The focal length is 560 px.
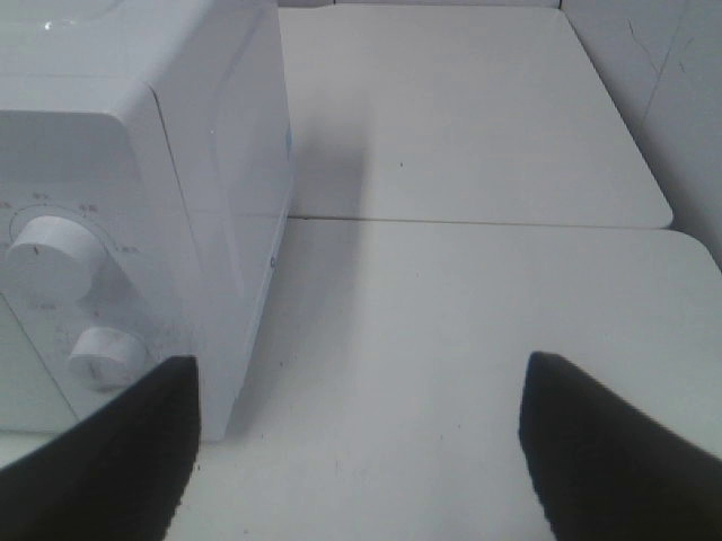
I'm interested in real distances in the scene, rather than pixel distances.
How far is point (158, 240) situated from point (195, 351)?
7.9 cm

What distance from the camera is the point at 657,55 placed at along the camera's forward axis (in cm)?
66.5

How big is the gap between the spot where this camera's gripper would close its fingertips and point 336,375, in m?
0.32

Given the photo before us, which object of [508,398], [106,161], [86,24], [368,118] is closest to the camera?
[106,161]

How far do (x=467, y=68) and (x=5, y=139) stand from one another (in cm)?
71.6

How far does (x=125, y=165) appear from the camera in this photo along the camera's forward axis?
237 mm

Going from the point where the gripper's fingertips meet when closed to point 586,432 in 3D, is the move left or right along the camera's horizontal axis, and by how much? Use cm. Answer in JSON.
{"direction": "right", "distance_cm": 3.7}

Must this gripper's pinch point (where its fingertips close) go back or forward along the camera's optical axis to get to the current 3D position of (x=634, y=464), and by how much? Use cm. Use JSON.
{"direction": "back", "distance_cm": 4.2}

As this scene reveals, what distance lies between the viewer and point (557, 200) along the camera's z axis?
1.957 ft

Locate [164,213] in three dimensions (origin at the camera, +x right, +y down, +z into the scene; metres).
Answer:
(-0.091, -0.016, 0.263)

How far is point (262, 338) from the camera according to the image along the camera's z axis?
1.507 ft

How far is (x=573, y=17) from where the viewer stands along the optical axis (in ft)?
3.10

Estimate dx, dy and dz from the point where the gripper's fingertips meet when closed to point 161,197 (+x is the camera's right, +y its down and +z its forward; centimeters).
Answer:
(-9.1, -5.4, 13.8)

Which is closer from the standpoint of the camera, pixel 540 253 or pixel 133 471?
pixel 133 471

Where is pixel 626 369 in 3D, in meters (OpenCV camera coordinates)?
(0.205, 0.093, 0.437)

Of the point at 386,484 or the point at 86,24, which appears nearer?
the point at 86,24

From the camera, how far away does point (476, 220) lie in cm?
57.2

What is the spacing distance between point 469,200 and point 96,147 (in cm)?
42.9

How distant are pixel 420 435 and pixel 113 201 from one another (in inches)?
10.12

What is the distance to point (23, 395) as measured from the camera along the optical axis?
351 mm

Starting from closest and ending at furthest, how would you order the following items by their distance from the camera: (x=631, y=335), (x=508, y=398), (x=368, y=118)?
(x=508, y=398), (x=631, y=335), (x=368, y=118)

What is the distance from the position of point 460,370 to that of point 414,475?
94 mm

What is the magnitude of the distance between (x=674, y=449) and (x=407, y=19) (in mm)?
995

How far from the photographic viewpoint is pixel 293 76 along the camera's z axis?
0.82 meters

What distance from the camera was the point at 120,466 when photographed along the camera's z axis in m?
0.08

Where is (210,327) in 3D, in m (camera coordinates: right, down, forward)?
(-0.089, 0.047, 0.334)

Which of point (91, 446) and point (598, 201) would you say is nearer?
point (91, 446)
